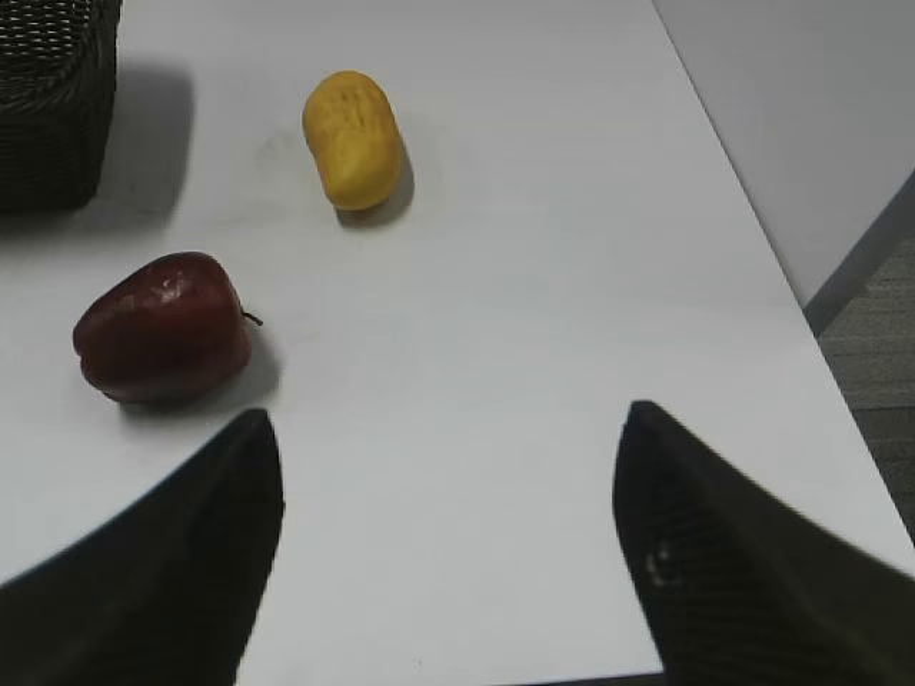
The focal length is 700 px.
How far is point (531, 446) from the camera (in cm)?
38.0
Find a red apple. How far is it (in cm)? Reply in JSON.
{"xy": [162, 329], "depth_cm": 35.2}
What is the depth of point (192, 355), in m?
0.359
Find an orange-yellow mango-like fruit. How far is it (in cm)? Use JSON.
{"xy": [350, 139], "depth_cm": 46.8}
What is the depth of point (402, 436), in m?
0.384
